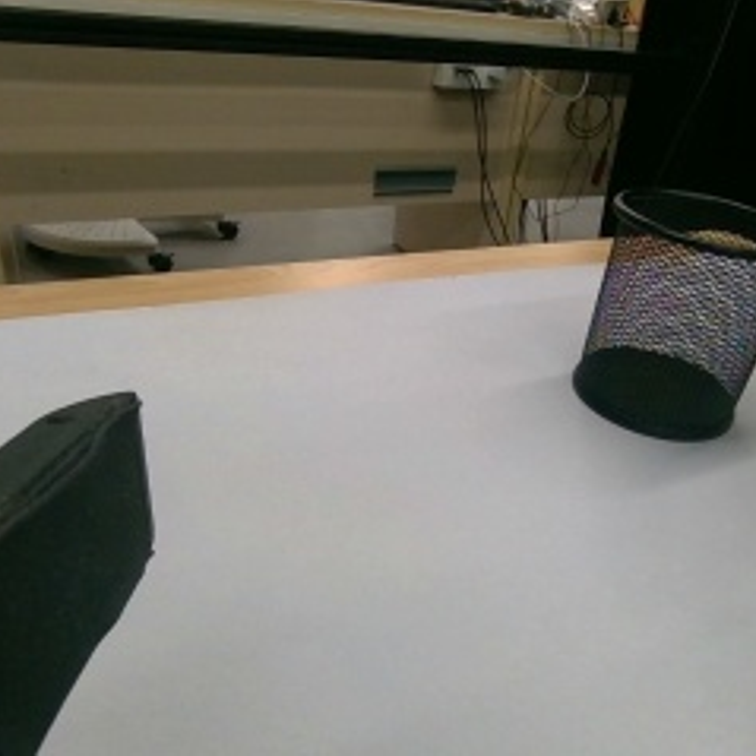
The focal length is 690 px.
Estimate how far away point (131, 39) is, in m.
0.947
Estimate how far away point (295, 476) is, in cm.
27.2
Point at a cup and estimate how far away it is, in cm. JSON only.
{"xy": [703, 257], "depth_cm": 28.4}
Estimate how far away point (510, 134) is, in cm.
158.8
